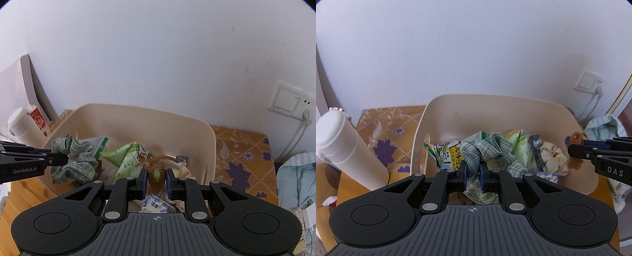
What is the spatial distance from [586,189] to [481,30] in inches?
14.56

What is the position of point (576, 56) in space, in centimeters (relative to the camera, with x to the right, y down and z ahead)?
(28.1, -21.1, 29.5)

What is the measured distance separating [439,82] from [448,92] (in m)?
0.037

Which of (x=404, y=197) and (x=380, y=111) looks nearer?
(x=404, y=197)

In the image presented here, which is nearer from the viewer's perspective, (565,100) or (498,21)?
(498,21)

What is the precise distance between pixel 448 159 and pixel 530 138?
0.203 meters

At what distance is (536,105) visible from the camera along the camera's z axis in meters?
0.281

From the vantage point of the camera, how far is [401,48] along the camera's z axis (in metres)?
0.262

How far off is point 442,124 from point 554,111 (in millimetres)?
243

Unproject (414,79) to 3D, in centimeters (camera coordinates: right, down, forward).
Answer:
(-15.1, -13.2, 33.2)

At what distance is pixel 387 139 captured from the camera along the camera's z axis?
12.21 inches

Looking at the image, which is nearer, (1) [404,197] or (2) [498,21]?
(1) [404,197]

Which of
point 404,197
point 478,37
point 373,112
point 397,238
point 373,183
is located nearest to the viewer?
point 397,238

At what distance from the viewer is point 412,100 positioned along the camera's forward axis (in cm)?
37.5

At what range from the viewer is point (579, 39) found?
25.6 cm

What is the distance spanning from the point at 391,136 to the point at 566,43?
19.88 inches

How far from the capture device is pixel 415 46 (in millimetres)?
267

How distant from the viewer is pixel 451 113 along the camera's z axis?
28.4cm

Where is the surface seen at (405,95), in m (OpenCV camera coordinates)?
(-0.189, -0.102, 0.360)

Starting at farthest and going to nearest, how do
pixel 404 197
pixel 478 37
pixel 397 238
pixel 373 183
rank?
1. pixel 478 37
2. pixel 373 183
3. pixel 404 197
4. pixel 397 238

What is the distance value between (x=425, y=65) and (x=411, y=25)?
105mm

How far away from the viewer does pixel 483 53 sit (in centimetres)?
29.9

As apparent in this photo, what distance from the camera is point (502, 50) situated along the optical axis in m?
0.294
